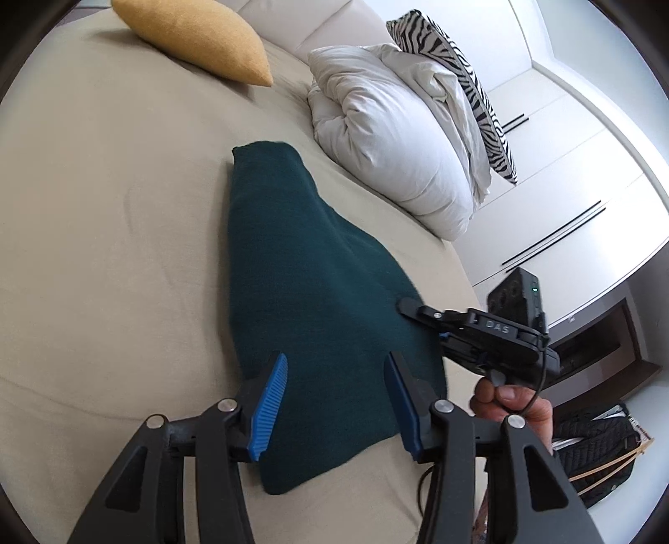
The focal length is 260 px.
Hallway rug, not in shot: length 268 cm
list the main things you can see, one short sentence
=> A folded dark green cloth, a yellow pillow, a zebra-print pillow, a white duvet, white cabinets, and a hand holding a black gripper device.
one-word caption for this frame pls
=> Bedroom
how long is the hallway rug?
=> 268 cm
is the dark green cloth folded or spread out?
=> folded up
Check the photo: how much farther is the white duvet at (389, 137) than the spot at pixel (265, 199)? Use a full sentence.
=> The white duvet at (389, 137) is more remote from the camera than the spot at pixel (265, 199) by 8.2 in.
